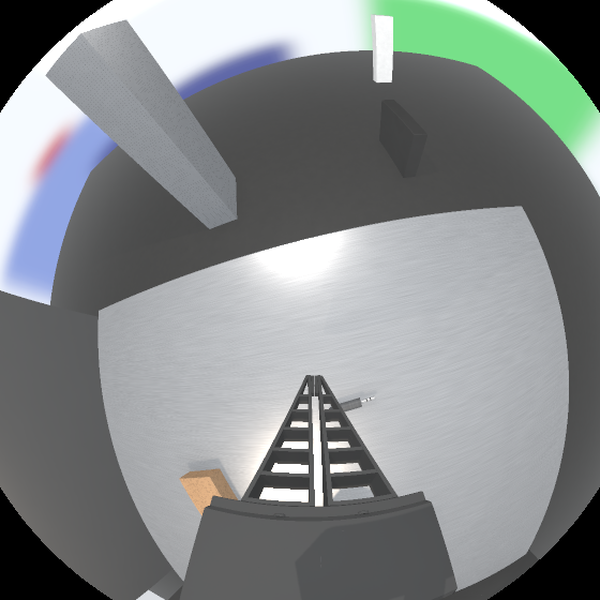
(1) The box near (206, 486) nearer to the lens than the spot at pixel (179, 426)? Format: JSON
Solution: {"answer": true}
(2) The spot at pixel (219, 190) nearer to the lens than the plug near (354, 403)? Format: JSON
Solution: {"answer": false}
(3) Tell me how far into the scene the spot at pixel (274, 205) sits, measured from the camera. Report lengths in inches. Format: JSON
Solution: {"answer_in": 52.4}
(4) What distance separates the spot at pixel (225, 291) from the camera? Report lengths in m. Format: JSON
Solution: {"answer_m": 0.244}
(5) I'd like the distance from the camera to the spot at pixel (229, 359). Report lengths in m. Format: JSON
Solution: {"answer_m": 0.226}
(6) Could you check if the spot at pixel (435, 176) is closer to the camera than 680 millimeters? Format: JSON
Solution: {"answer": false}
